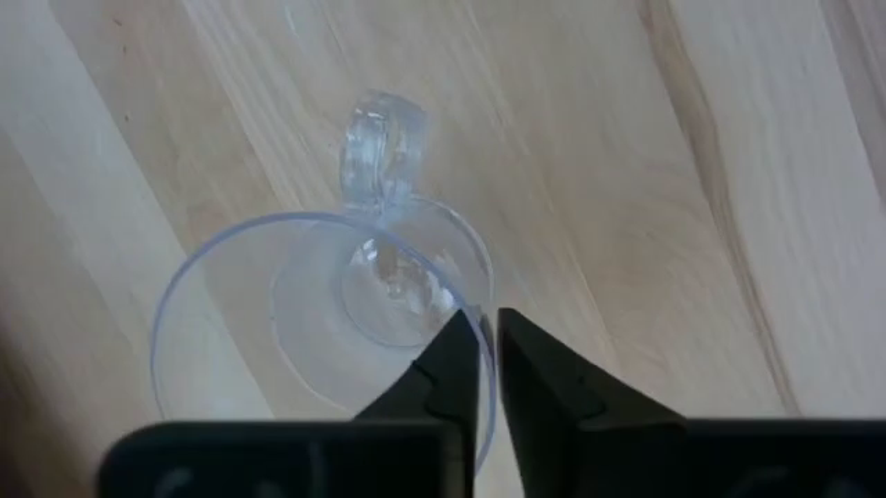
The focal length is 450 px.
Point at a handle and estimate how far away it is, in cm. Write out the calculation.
Location: (381, 139)
Edges: (364, 213), (398, 97)
Span in pixels = √((398 - 364)² + (213 - 97)²) = 121 px
Physical span ≈ 4.2 cm
Distance from the camera = focal length · physical span / span in pixels = 450 · 4.2 / 121 = 15.6 cm
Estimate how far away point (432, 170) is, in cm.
15.7
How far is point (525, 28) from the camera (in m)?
0.143
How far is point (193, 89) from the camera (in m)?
0.163
